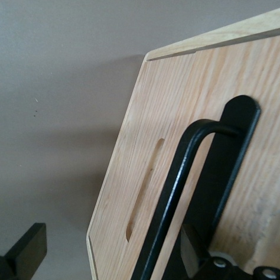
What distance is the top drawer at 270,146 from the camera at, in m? about 0.13 meters
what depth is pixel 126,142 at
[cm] about 35 centimeters
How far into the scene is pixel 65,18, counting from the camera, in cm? about 32 centimeters
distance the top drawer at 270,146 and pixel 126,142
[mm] about 239 millimeters
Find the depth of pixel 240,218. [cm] about 13 centimeters
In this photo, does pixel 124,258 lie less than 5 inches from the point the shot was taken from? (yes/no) no
